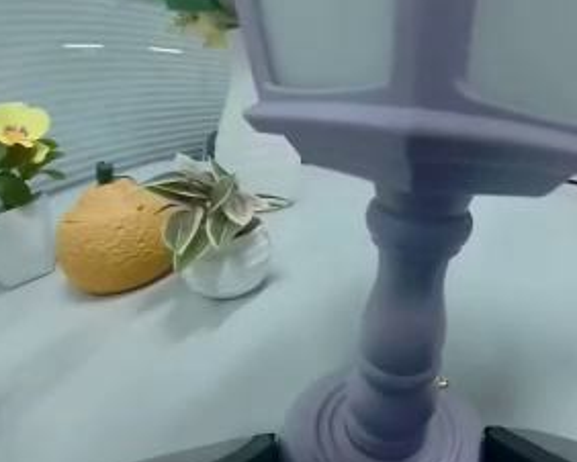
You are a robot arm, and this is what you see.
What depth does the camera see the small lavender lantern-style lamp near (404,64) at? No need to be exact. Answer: About 4 cm.
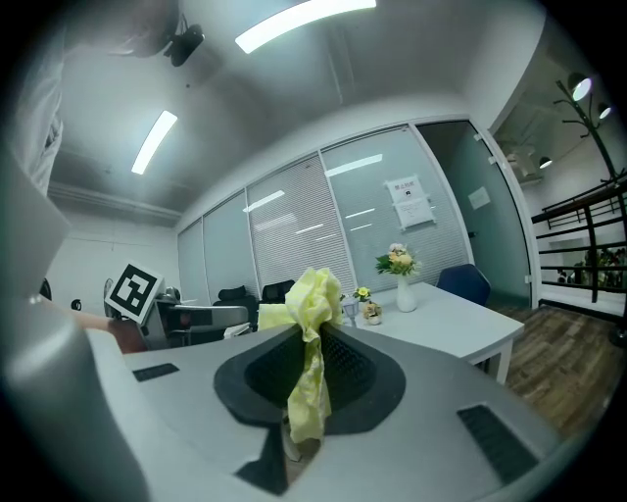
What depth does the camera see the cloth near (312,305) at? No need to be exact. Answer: About 11 cm.
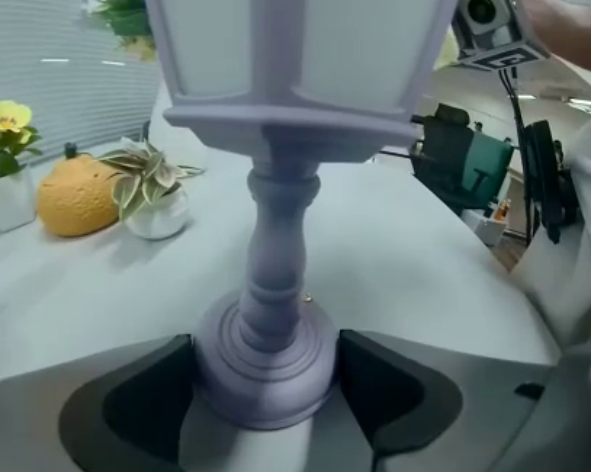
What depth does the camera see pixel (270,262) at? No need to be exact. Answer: About 7 cm.
